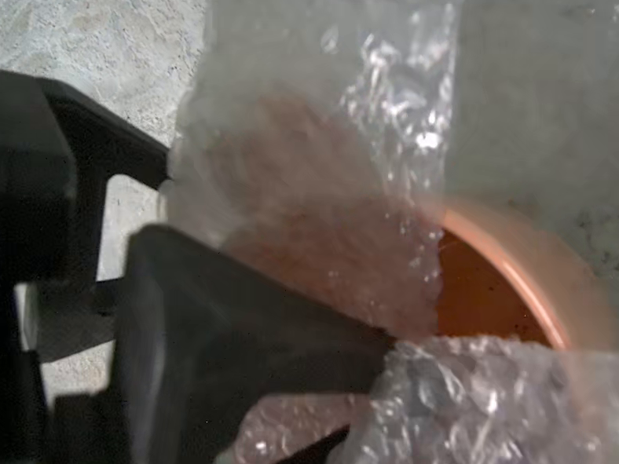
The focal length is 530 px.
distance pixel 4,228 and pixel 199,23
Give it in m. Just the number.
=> 0.185
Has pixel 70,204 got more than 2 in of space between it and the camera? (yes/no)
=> yes
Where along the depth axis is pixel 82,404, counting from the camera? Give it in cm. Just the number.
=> 6.9
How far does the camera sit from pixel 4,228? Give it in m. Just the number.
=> 0.086
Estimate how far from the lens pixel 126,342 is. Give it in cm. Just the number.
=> 6.4
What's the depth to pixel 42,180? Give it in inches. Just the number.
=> 3.4
